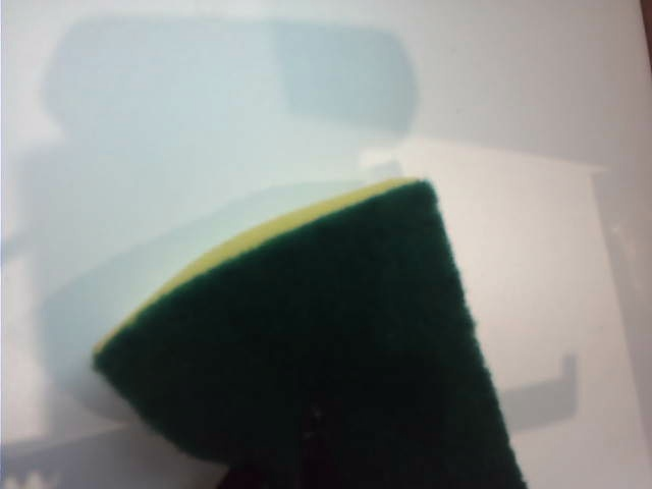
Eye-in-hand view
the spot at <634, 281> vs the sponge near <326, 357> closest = sponge near <326, 357>
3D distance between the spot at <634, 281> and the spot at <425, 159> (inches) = 3.3
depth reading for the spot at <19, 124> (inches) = 3.6
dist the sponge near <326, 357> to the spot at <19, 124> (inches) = 3.0
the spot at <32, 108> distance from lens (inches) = 3.6
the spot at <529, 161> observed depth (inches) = 5.2
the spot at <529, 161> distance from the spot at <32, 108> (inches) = 4.8
